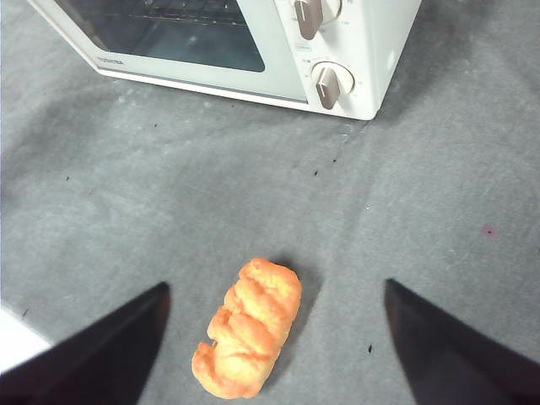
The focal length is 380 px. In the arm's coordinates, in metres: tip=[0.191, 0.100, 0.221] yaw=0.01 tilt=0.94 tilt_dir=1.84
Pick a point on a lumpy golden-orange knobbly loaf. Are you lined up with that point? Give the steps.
Lumpy golden-orange knobbly loaf: pixel (249, 340)
Going straight down, the gripper lands at: (361, 368)
Gap right in the picture: about -0.076 m
Gap up in the picture: about 0.016 m
Picture right, in the arm's axes = (cos(yaw), sin(yaw)) = (cos(0.01), sin(0.01)) = (1.000, 0.010)
Picture up, in the arm's axes = (-sin(yaw), cos(yaw)) = (-0.010, 1.000)
Move = gap right * picture right + gap up * picture up = -0.076 * (1.000, 0.010) + 0.016 * (-0.010, 1.000) = (-0.076, 0.015) m
Goal = tip + move = (0.191, 0.100) + (-0.076, 0.015) = (0.115, 0.115) m
Distance to move = sqrt((-0.076)^2 + 0.015^2) = 0.077 m
Lined up (within 0.02 m)? 0.077 >= 0.02, so no
